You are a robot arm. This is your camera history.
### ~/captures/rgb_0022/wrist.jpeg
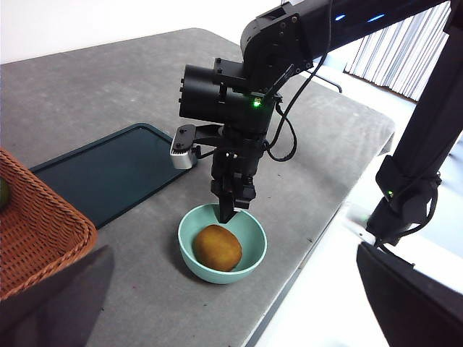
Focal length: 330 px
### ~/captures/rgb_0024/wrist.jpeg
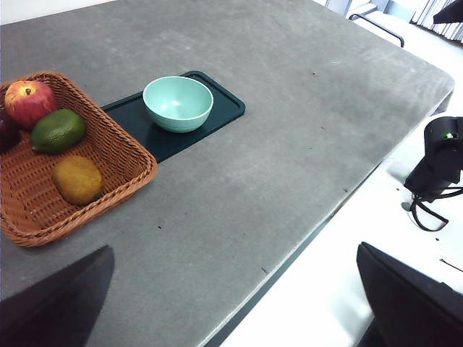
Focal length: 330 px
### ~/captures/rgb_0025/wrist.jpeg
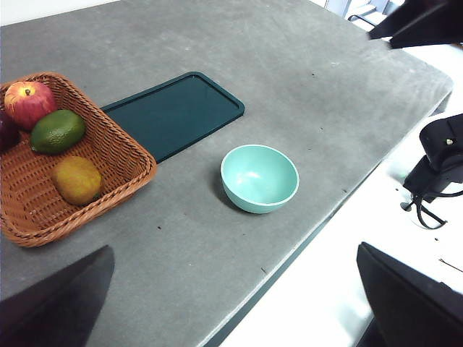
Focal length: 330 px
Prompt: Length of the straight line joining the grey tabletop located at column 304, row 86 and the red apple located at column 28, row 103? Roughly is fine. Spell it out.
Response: twenty-two inches

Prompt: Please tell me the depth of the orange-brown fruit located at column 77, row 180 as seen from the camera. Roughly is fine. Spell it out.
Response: seventeen inches

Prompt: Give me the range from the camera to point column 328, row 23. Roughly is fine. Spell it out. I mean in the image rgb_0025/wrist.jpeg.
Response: forty inches

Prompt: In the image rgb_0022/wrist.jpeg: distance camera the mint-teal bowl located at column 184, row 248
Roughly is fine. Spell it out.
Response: sixteen inches

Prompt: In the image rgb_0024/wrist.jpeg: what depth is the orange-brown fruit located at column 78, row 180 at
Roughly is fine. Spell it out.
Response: seventeen inches

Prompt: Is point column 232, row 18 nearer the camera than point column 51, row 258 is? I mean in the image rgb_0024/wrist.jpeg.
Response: nope

